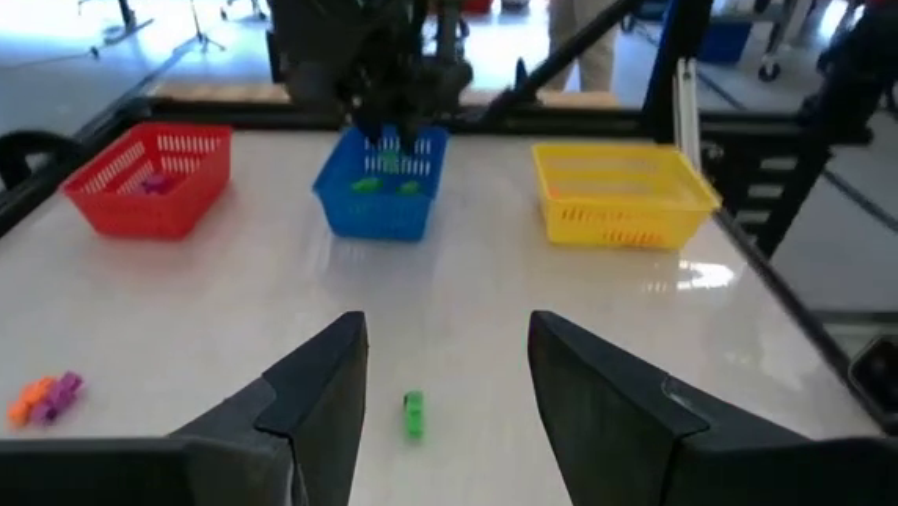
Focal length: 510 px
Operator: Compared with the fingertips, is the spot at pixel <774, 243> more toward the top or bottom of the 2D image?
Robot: top
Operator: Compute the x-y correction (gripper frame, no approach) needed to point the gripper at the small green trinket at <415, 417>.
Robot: left: 1 millimetre and down: 160 millimetres
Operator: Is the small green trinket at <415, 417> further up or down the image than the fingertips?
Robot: down
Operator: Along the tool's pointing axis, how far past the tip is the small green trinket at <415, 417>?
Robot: 177 millimetres
